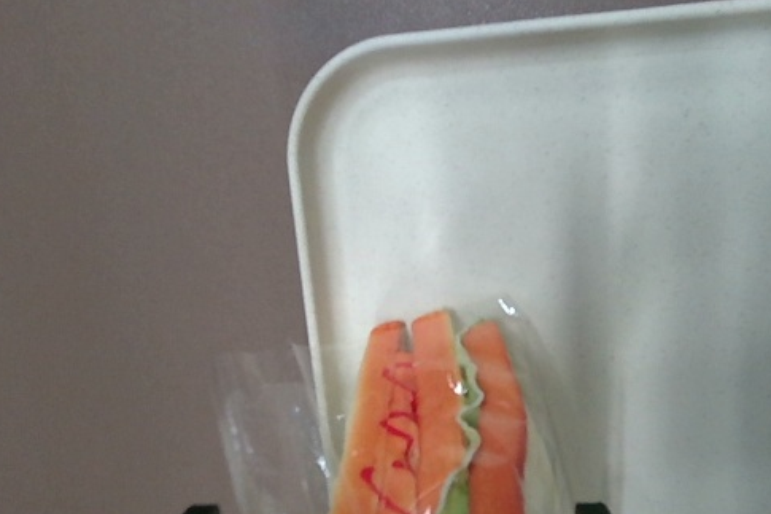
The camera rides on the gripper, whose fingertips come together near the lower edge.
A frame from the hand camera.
Estimate the distance from the camera to the sandwich at 428,506. Roughly is fine.

It's about 5 inches away.

